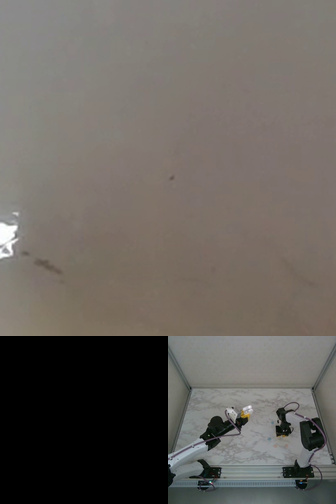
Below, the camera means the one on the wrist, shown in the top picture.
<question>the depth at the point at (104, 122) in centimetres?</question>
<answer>6.5</answer>
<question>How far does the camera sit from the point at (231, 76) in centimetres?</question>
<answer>6.1</answer>
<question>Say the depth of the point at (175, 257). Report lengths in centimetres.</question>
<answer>7.1</answer>
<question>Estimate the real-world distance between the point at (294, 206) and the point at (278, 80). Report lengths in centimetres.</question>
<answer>1.3</answer>
